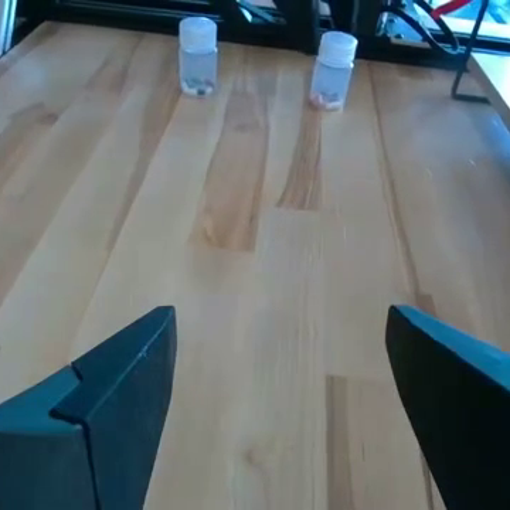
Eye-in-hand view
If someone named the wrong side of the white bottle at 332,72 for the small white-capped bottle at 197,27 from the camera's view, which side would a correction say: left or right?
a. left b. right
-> a
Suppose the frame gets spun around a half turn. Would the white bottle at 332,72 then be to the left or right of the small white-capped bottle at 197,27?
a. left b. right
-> a
